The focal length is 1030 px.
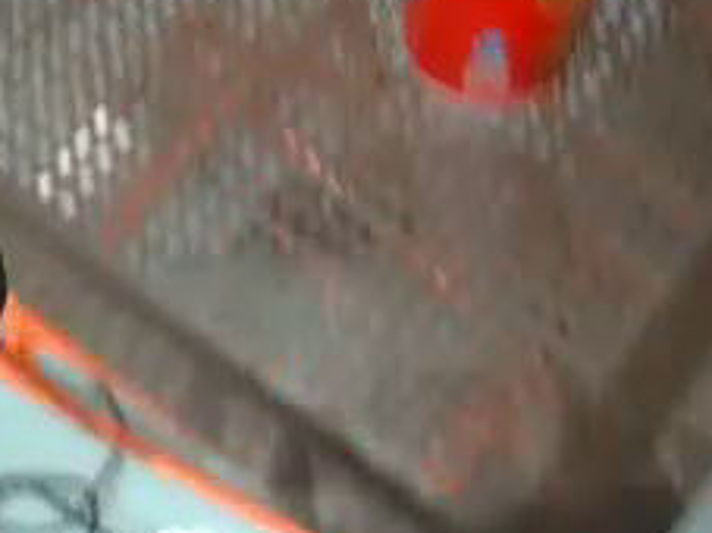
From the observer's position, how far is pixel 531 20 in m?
0.358

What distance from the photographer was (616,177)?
38.8cm

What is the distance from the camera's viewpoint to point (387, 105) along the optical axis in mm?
397

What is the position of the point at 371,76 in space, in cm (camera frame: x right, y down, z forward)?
(0.6, -7.1, 40.0)

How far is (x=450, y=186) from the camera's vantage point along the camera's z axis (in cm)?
38.6

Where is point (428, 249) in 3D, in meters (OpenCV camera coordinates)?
(0.026, -0.006, 0.378)

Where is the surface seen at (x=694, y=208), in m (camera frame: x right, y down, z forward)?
(0.123, -0.021, 0.383)

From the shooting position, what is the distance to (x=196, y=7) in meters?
0.406

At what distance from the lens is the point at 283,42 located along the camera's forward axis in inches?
15.89

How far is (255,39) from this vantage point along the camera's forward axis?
40.3 centimetres

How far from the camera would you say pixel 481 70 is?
1.263ft

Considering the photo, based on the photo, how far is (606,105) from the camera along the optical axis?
39.8cm
